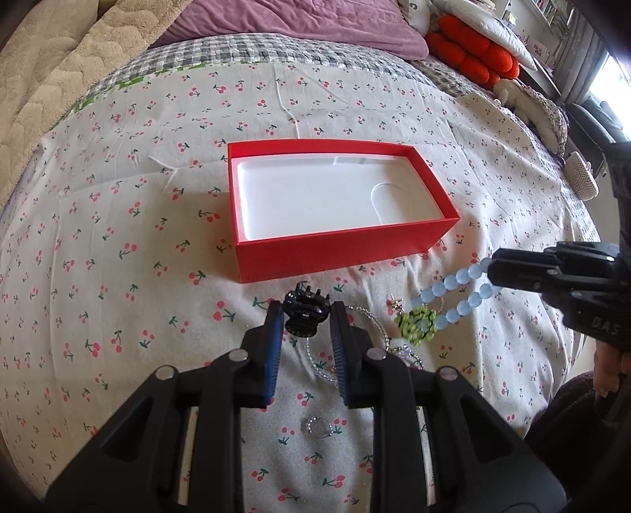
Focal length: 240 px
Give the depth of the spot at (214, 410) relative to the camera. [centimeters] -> 5.2 centimeters.
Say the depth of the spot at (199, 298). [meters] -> 0.155 meters.
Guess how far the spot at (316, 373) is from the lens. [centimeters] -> 15.5 centimeters.
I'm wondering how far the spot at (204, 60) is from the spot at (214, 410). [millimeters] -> 419 millimeters.
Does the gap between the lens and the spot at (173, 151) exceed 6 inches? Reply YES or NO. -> YES.
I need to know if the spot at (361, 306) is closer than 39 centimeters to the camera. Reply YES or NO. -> YES.
